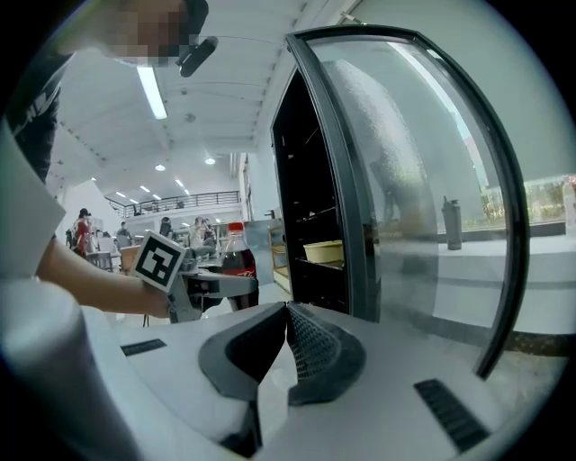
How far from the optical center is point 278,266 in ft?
5.505

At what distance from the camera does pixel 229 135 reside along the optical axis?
2506mm

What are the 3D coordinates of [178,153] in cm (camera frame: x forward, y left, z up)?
(223.0, 240.7, 172.3)

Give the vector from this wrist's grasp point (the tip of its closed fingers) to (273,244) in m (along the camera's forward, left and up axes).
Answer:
(1.568, 0.188, -0.100)

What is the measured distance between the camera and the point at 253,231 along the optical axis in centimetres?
162.5

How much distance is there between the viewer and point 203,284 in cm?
17.3

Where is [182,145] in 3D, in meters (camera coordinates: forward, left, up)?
(2.217, 2.340, 1.910)

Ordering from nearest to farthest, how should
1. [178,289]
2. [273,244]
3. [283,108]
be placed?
[178,289], [283,108], [273,244]

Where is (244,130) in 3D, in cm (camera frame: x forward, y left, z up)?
(245.8, 96.5, 222.0)

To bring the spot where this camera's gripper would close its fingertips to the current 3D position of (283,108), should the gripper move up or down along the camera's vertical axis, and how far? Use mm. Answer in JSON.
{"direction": "up", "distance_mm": 509}

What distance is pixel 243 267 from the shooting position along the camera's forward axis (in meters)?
0.232

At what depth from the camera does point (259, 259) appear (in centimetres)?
162.6

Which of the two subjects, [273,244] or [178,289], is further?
[273,244]

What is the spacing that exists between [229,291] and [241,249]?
0.076 metres

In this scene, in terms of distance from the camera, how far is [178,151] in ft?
7.284

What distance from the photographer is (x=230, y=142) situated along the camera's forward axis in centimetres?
261.6

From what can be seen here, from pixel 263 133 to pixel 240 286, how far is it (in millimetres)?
2968

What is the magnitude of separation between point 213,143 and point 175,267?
343.2 cm

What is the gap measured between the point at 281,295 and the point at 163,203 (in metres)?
7.748

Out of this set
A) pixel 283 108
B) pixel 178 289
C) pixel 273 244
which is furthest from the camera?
pixel 273 244

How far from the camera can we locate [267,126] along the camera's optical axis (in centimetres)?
206.7

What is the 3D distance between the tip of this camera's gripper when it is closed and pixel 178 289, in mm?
156

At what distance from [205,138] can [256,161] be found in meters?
1.299

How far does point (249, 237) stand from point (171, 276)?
150.2cm
